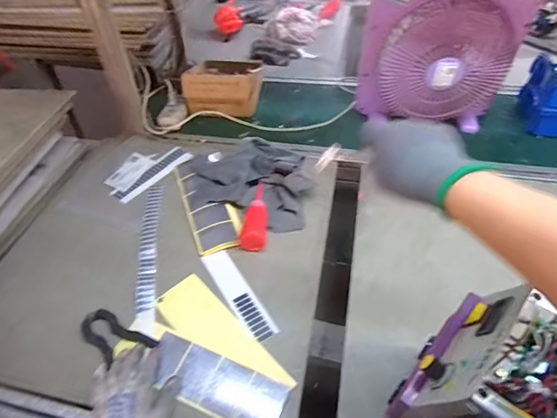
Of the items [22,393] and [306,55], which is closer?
[22,393]

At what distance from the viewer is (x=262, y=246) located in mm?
691

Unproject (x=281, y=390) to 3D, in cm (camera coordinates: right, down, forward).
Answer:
(0.4, 25.2, 52.0)

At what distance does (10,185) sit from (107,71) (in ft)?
1.07

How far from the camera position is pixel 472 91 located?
2.790ft

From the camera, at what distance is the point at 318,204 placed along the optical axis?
2.498 ft

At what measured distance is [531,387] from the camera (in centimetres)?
29.9

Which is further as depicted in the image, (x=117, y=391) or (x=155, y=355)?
(x=155, y=355)

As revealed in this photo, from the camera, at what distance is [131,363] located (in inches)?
20.68

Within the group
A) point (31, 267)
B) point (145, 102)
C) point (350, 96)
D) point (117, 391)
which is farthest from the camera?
point (350, 96)

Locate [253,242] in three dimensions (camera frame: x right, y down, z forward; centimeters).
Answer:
(-4.6, 6.2, 68.7)

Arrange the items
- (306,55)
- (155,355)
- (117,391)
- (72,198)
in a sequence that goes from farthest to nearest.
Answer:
(306,55) → (72,198) → (155,355) → (117,391)

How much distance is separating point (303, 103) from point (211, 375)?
2.466 feet

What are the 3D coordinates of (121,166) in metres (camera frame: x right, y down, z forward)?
(-0.363, -0.098, 0.856)

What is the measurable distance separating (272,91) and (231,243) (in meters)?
0.55

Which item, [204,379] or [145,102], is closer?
[204,379]

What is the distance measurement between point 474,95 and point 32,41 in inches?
55.24

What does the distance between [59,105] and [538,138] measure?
3.523ft

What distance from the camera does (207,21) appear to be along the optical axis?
63.45 inches

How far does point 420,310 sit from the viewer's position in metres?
0.61

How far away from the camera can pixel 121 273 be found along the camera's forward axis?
2.294 feet

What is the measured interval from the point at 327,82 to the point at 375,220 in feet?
1.77

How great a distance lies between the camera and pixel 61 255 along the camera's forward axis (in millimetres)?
706
